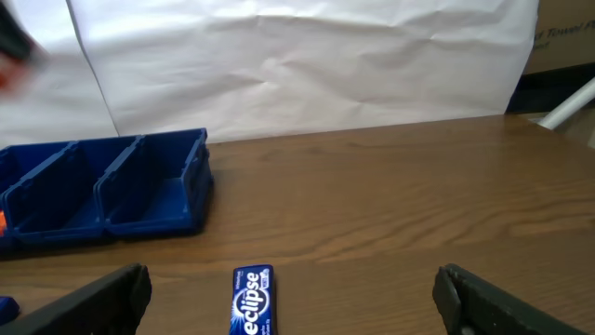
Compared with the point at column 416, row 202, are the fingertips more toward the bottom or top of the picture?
bottom

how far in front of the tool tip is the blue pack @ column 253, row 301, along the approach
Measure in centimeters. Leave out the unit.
10.3

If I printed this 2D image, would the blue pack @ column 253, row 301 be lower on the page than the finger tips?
yes

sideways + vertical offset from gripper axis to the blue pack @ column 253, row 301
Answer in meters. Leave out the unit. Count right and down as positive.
-0.039, 0.150

